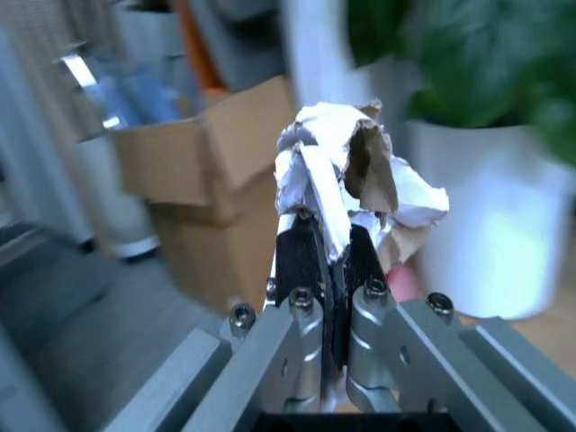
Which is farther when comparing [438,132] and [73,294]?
[73,294]

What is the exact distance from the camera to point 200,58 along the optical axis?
4.215 ft

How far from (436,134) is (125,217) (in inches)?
54.48

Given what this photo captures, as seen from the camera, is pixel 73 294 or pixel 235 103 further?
pixel 73 294

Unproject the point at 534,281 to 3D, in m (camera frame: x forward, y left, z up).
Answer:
(0.740, -0.638, -0.115)

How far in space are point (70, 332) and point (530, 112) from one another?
5.222 ft

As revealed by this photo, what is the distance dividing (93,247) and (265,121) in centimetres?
148.0

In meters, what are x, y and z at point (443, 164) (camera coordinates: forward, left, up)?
(0.729, -0.398, 0.106)

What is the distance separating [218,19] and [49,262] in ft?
5.129

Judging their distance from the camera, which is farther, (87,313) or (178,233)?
(87,313)

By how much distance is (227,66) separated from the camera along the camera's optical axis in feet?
3.583

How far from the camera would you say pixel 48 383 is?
1022 millimetres

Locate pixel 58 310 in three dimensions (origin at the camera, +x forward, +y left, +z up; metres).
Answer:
(1.361, 1.058, -0.315)

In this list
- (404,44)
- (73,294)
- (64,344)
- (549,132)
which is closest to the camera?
(549,132)

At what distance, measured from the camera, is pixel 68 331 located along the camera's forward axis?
122.4cm

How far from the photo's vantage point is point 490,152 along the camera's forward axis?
64.9 centimetres

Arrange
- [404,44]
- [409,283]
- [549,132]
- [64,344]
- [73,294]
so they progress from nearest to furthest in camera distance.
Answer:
[549,132] → [404,44] → [409,283] → [64,344] → [73,294]

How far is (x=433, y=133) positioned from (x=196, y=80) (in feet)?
3.232

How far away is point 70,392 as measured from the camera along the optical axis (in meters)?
0.967

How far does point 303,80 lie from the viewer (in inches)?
35.45

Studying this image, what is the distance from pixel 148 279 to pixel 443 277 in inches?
48.72

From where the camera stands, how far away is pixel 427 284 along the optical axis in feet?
2.960

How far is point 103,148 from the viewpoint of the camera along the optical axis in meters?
1.381
